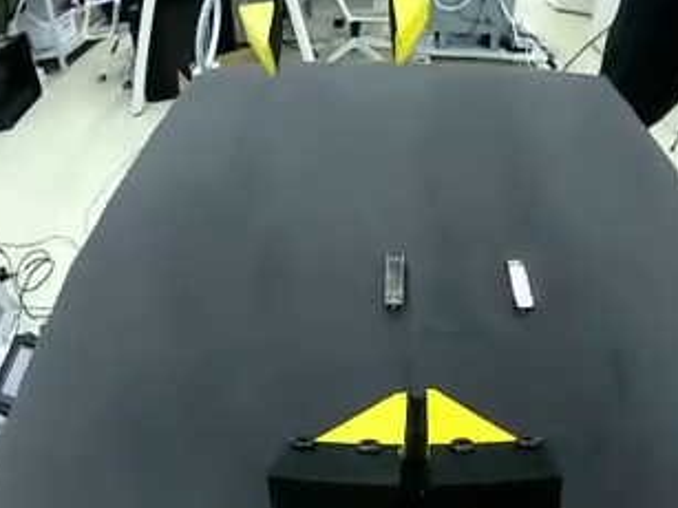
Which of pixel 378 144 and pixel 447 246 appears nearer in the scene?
pixel 447 246

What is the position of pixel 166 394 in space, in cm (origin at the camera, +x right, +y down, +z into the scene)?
(-13.4, 10.5, 32.8)

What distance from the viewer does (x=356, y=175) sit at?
0.486m

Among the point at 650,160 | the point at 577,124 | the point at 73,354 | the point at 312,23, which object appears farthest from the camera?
the point at 312,23

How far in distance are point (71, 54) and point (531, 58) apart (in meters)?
3.503

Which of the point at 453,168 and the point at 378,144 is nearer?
the point at 453,168

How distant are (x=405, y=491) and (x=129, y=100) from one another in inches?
110.66

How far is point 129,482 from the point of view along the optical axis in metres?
0.278

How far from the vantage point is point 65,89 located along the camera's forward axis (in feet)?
8.907

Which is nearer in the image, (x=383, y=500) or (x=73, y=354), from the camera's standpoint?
(x=383, y=500)

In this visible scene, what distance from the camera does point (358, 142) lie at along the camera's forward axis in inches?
20.81

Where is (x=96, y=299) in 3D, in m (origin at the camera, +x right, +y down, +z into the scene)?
(-0.232, 0.044, 0.399)

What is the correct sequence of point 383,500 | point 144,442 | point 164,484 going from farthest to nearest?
point 144,442
point 164,484
point 383,500

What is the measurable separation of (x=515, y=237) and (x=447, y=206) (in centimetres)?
7.4

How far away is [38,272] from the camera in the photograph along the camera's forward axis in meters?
1.533

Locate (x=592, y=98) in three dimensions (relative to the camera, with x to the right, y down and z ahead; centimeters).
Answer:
(36.0, -22.7, 57.6)

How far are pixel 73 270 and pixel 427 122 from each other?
439mm

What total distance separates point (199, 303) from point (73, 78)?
3.322m

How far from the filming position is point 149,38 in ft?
6.792

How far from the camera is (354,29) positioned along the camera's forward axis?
235.7 cm

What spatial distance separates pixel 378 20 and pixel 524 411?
242.6cm

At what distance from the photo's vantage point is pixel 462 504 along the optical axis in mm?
71

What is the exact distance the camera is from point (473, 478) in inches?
2.87
